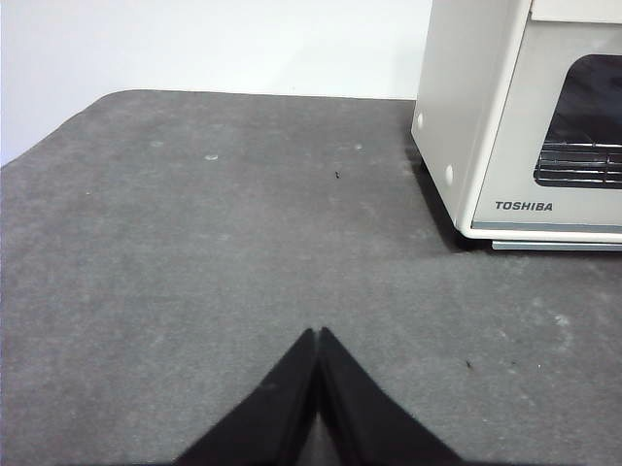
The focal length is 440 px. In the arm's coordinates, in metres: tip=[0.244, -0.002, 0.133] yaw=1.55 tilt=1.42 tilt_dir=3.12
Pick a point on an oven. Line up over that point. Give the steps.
Oven: at (504, 126)
Going straight down, the gripper lands: below the picture
Gap right in the picture ≈ 0.119 m
Gap up in the picture ≈ 0.191 m
Picture right, in the arm's axes = (cos(yaw), sin(yaw)) = (cos(1.55), sin(1.55)) = (0.021, 1.000)
Picture up, in the arm's axes = (-sin(yaw), cos(yaw)) = (-1.000, 0.021)
Move = gap right * picture right + gap up * picture up = 0.119 * (0.021, 1.000) + 0.191 * (-1.000, 0.021) = (-0.189, 0.123) m
Target = tip + move = (0.244, -0.002) + (-0.189, 0.123) = (0.055, 0.121) m
Distance to move = sqrt((-0.189)^2 + 0.123^2) = 0.225 m
Lined up before the move (within 0.02 m)? 0.225 >= 0.02, so no
